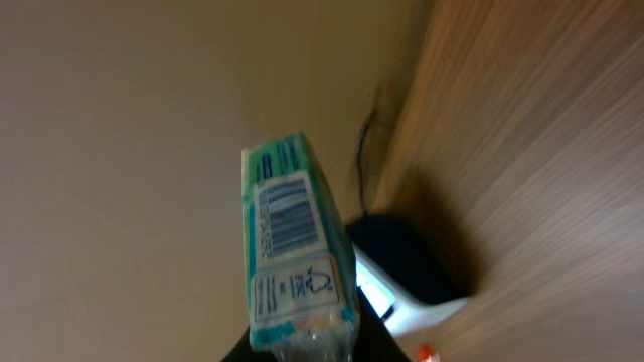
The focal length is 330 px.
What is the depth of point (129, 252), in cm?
29.4
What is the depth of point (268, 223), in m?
0.08
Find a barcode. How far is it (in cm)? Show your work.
Position in the image: (287, 221)
Edge pixels: (259, 219), (313, 216)
Span in pixels = sqrt((313 - 259)^2 + (219 - 216)^2) = 54 px
Physical span: about 1.4 cm
Distance from the camera = focal length * physical span / span in pixels = 330 * 1.4 / 54 = 8.6 cm
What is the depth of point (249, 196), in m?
0.09
